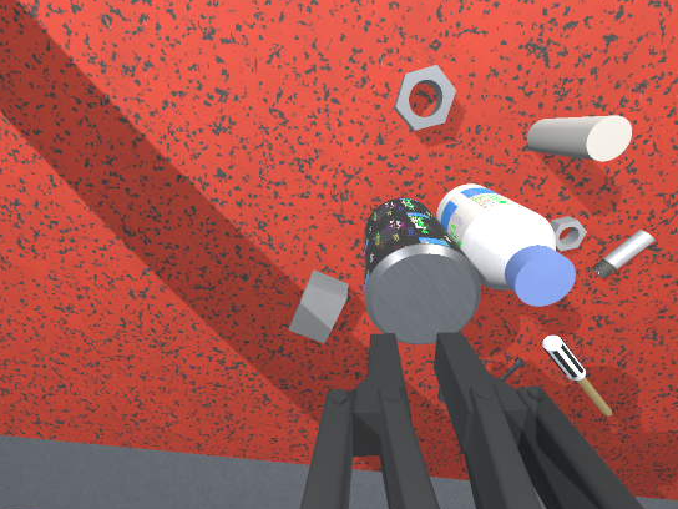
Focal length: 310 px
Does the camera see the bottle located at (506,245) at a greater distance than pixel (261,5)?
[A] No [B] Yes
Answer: [A] No
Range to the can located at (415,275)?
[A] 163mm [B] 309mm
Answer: [A] 163mm
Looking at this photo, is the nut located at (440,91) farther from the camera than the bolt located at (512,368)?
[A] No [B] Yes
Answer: [A] No
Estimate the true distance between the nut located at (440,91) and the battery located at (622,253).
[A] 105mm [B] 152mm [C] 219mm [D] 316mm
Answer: [C] 219mm
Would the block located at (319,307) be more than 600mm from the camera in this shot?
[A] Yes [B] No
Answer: [B] No
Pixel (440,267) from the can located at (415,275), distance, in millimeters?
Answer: 14mm
